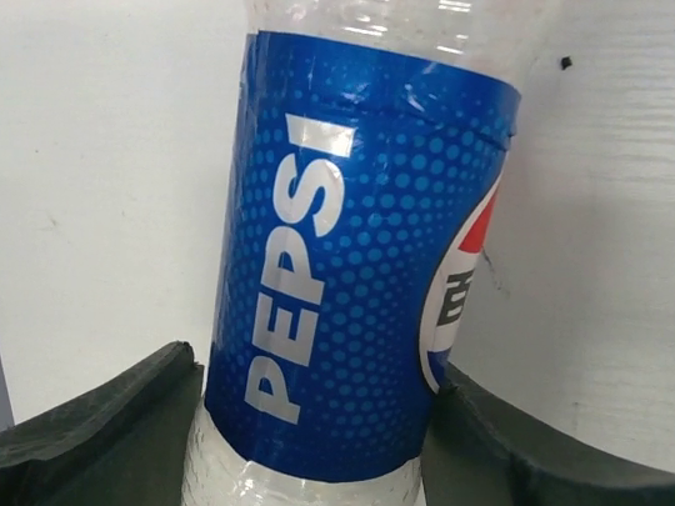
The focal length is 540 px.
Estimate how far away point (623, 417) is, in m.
0.136
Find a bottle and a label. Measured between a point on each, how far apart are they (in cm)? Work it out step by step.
Bottle: pixel (388, 68), depth ≈ 8.4 cm
Label: pixel (373, 130), depth ≈ 8.7 cm
Difference in the image plane ≈ 0.9 cm
Depth difference = 8.7 - 8.4 = 0.3 cm
Distance = √(difference in the image plane² + depth difference²) = √(0.9² + 0.3²) = 0.9 cm
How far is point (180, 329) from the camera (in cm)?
18.3
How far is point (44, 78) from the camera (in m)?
0.173
